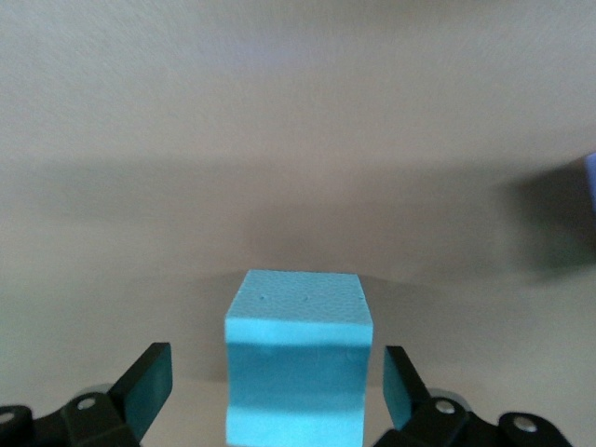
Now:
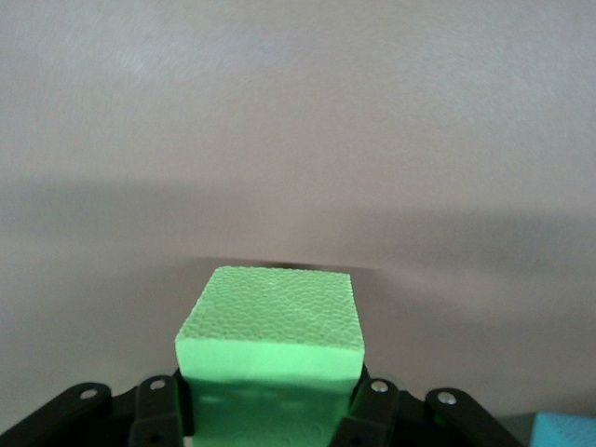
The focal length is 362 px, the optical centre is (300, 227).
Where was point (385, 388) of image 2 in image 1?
on the gripper
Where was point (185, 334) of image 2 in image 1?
moved
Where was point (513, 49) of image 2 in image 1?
out of view
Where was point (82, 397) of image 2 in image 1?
on the gripper
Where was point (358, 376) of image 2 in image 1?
on the gripper
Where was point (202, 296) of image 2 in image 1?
moved
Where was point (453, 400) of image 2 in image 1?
on the gripper
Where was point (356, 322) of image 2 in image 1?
moved
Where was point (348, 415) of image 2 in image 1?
on the gripper
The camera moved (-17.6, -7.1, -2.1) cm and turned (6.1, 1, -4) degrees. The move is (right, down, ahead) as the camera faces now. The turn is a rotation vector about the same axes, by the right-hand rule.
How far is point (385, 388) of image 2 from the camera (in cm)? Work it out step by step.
Same point in image 1: it moves with the camera, so can't triangulate
Estimated depth ≈ 11.3 cm
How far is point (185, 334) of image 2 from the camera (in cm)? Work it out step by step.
Same point in image 1: it moved, so can't triangulate
Estimated depth ≈ 11.6 cm
